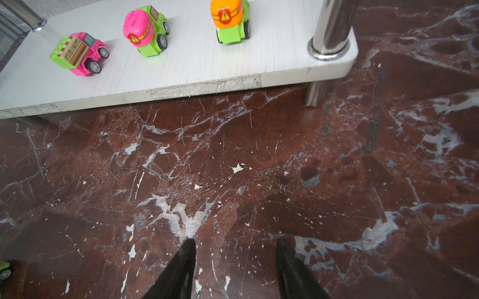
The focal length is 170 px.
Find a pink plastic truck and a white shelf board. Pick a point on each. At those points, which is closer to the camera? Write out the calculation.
Pink plastic truck: at (77, 54), depth ≈ 18.7 cm
White shelf board: at (200, 66), depth ≈ 16.6 cm
Depths: 16.6 < 18.7
Answer: white shelf board
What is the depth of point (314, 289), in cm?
6.1
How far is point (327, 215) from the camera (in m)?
0.152
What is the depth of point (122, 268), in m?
0.180
